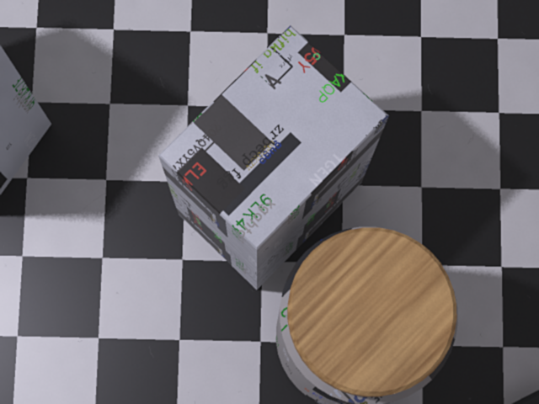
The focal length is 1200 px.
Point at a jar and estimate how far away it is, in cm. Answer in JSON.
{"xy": [365, 318], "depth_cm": 57.2}
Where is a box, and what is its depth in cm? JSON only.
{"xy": [273, 156], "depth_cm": 57.7}
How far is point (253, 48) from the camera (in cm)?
75.2
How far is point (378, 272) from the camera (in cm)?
57.7
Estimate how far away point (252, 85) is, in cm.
58.4
